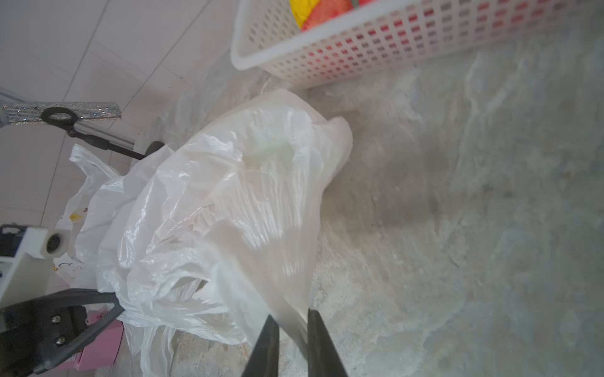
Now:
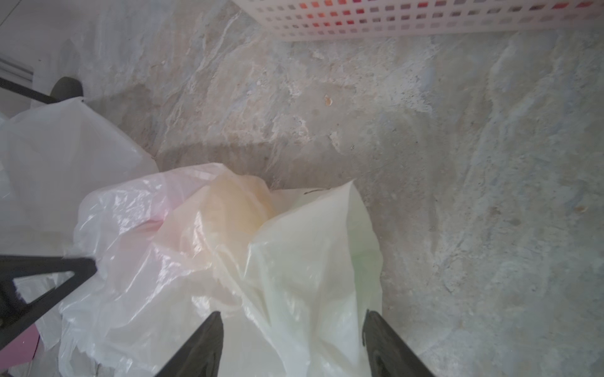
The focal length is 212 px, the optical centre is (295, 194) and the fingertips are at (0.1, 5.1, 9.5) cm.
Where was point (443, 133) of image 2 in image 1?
[433, 132]
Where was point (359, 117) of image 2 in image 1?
[363, 132]
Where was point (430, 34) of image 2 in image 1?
[413, 61]
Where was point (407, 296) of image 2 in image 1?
[418, 274]
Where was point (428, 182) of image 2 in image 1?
[425, 172]
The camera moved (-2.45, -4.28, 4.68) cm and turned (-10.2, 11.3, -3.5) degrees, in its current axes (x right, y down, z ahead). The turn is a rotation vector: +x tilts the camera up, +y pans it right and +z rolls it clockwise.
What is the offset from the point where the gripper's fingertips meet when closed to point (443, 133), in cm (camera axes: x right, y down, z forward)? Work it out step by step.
In image 1: (433, 132)
Lens distortion: small
With the camera's turn undone = (433, 132) rotated by (10.2, -11.3, 3.5) degrees = (390, 105)
Shift in x = 390 - 443 = -53 px
Pixels from centre = 390 - 295 = 95 px
Depth = (focal length * move right - pixels from centre * move ahead) / shift = (212 * (-2.45) - 95 * 4.68) / (-53) = (-519.4 - 444.6) / (-53) = -964 / (-53) = 18.2 cm
Right of the camera ≈ 12.8 cm
Down from the camera ≈ -4.9 cm
From the fingertips = (right, down, depth) - fingertips = (12.8, -4.9, 18.2) - (0.1, 5.1, 9.5) = (12.7, -10.0, 8.7) cm
Would closing now pinch that exact spot? no
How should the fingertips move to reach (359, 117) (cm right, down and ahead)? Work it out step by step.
In image 1: (363, 132)
Lens distortion: small
With the camera's turn undone = (363, 132) rotated by (10.2, -11.3, 3.5) degrees = (327, 95)
Shift in x = 327 - 359 = -32 px
Pixels from centre = 327 - 295 = 32 px
Depth = (focal length * move right - pixels from centre * move ahead) / shift = (212 * (-2.45) - 32 * 4.68) / (-32) = (-519.4 - 149.76) / (-32) = -669.16 / (-32) = 20.9 cm
Right of the camera ≈ 6.3 cm
Down from the camera ≈ -7.1 cm
From the fingertips = (right, down, depth) - fingertips = (6.3, -7.1, 20.9) - (0.1, 5.1, 9.5) = (6.2, -12.2, 11.4) cm
Would closing now pinch that exact spot? no
